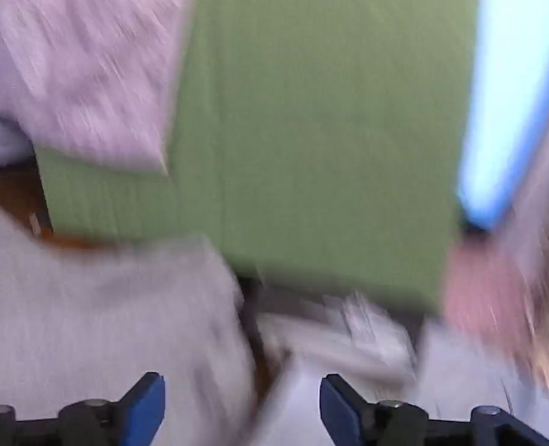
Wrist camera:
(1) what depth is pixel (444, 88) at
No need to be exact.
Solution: Estimated at 0.20 metres.
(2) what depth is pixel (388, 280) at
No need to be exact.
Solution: Estimated at 0.26 metres.
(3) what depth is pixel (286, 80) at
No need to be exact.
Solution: Estimated at 0.23 metres.
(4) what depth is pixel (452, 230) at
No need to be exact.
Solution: Estimated at 0.23 metres.
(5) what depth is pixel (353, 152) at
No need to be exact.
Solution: Estimated at 0.23 metres.
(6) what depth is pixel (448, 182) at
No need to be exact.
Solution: Estimated at 0.22 metres.
